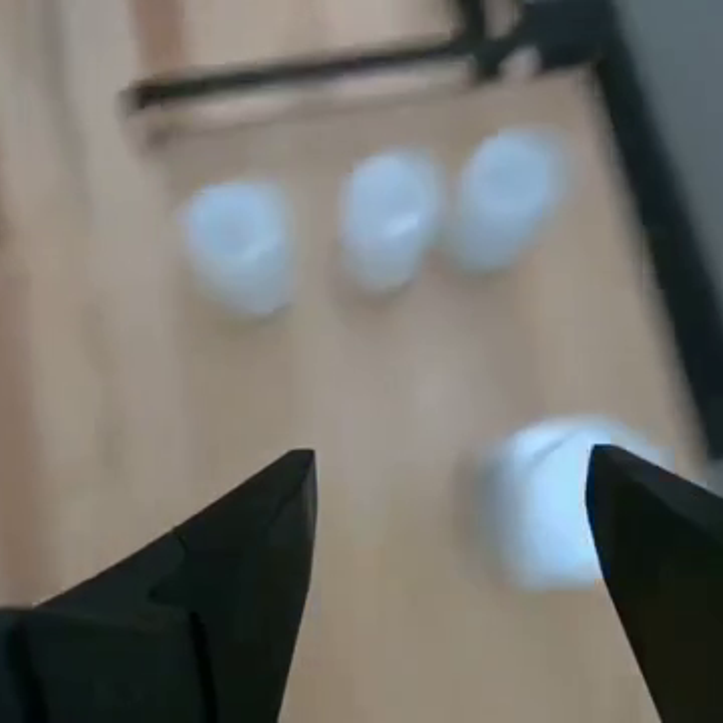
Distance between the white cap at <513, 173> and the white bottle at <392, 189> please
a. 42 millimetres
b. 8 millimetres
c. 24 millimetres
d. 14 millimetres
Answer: a
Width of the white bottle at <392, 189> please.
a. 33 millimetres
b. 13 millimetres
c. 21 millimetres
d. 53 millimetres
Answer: a
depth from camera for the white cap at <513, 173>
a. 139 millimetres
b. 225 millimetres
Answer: b
